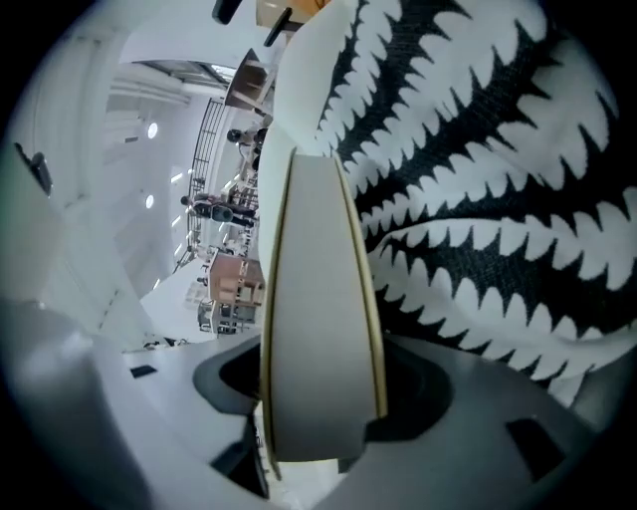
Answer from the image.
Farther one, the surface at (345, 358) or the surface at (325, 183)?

The surface at (325, 183) is the farther one.

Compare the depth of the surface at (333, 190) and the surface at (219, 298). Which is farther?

The surface at (219, 298) is more distant.

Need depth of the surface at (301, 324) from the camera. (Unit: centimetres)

About 6.7 centimetres from the camera.

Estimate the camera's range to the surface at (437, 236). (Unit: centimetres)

The surface at (437, 236) sits about 8.3 centimetres away.

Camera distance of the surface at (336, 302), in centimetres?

It's roughly 7.3 centimetres from the lens.

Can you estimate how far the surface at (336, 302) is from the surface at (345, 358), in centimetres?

About 2.7 centimetres.

